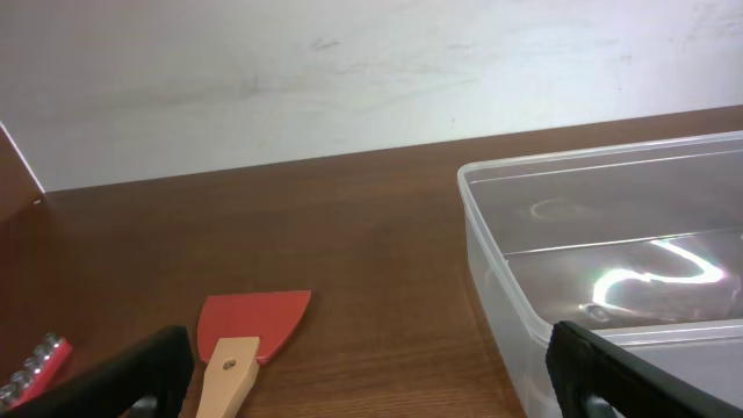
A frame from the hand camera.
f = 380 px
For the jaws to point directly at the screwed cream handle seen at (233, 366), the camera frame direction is down.
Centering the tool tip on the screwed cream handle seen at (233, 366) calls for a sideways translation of 10.2 cm to the left.
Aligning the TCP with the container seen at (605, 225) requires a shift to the right.
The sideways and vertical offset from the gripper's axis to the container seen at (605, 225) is 21.8 cm to the right and 9.5 cm down.
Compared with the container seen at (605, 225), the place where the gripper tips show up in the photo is lower.
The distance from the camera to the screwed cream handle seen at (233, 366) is 27.7 cm.
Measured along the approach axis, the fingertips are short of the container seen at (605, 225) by 23.9 cm.
